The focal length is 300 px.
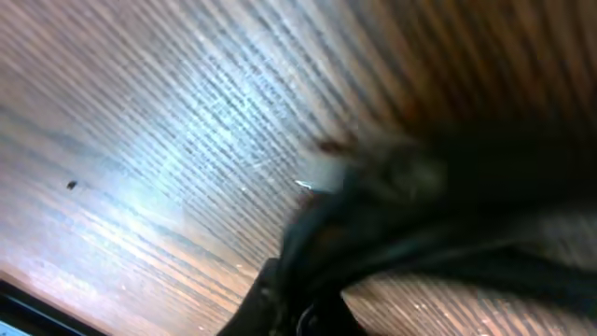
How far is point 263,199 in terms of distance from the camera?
84mm

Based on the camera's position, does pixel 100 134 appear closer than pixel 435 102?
No

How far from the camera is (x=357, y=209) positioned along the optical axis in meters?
0.07

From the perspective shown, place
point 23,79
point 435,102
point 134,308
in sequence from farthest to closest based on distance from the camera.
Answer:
point 134,308 > point 23,79 > point 435,102

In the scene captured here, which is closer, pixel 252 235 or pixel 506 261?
pixel 506 261

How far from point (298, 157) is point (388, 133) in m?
0.02

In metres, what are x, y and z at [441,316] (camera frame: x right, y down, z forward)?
(0.046, 0.048, 0.097)

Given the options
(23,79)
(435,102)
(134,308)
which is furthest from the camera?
(134,308)

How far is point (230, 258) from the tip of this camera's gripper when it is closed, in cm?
2.7

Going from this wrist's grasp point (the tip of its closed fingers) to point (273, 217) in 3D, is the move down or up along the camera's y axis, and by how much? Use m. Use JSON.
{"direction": "up", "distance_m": 0.020}

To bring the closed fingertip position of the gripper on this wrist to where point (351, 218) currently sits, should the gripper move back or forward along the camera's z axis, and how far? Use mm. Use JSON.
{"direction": "back", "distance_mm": 19}

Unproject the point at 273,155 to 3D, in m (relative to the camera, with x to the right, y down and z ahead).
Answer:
(-0.006, -0.003, 0.073)

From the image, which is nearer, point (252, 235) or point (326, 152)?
point (326, 152)

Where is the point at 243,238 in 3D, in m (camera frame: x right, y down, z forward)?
(-0.018, 0.023, 0.099)

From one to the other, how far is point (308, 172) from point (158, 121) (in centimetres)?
4.0

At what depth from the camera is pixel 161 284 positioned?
14.1 cm

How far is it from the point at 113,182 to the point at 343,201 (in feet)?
0.25

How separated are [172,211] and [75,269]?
105 mm

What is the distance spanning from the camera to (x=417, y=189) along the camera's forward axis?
6.5 centimetres

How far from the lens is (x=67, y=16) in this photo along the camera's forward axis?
0.208 feet

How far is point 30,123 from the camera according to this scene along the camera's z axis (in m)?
0.09

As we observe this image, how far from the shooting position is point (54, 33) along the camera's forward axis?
67mm

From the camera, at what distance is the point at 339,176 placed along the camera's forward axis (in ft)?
0.23

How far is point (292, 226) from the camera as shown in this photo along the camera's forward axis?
0.09 meters

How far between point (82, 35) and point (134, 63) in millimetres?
12

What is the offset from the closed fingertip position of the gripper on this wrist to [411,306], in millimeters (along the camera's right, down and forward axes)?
(37, 11, 2)

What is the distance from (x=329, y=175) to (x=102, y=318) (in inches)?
8.69
